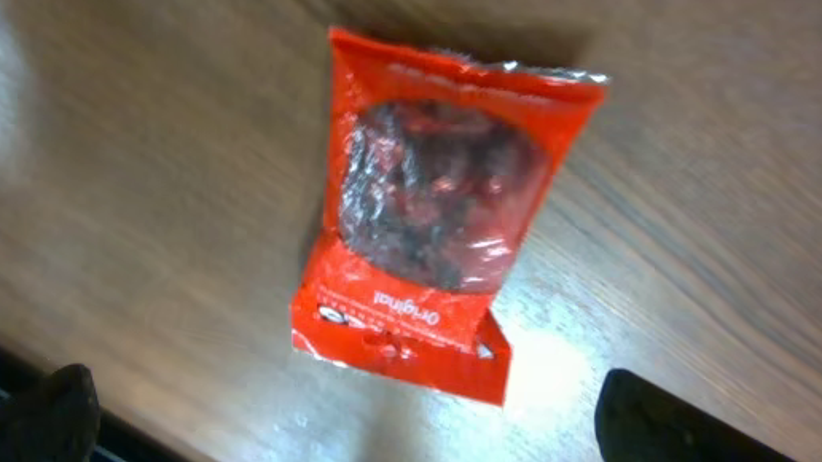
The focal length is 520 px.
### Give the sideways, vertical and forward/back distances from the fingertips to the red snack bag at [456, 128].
0.044 meters to the right, then 0.014 meters up, then 0.128 meters forward

